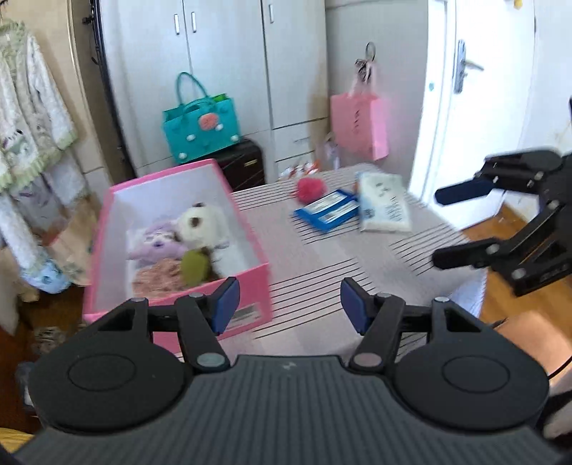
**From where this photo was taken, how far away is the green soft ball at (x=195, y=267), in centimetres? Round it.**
36 cm

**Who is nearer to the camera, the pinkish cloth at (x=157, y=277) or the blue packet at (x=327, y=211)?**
The pinkish cloth

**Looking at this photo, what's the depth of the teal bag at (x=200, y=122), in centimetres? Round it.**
94 cm

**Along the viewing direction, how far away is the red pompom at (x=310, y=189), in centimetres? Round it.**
53 cm

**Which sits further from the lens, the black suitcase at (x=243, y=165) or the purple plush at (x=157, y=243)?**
The black suitcase

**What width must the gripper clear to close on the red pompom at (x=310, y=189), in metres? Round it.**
0.07 m

